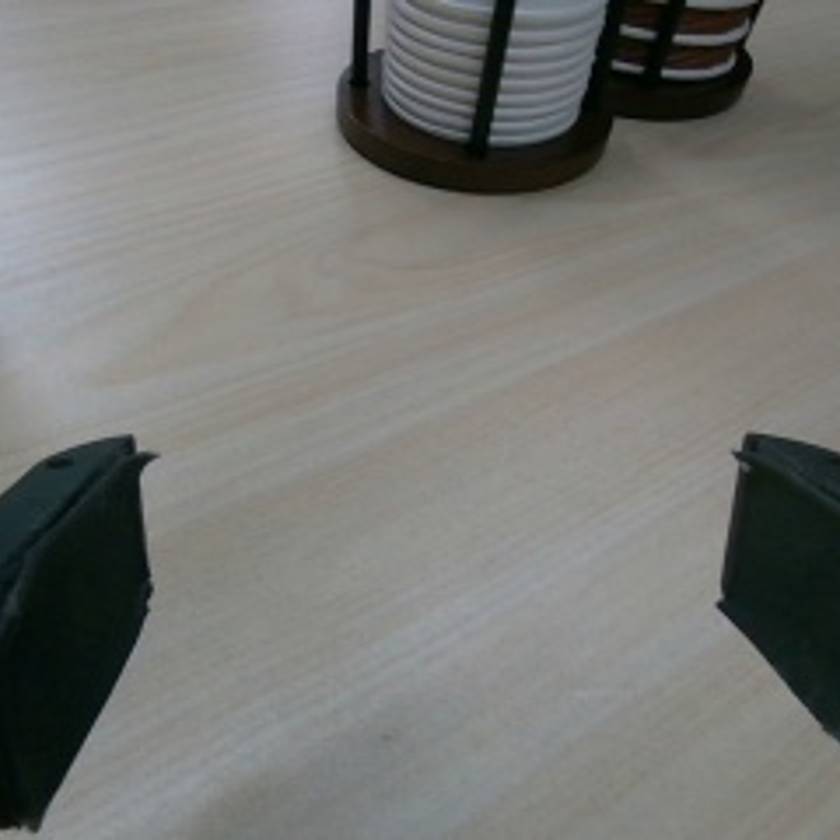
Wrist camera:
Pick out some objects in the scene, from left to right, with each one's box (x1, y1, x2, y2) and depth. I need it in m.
dark wooden cup holder: [336, 0, 623, 192], 0.277 m
dark wooden cup holder: [606, 0, 760, 122], 0.311 m

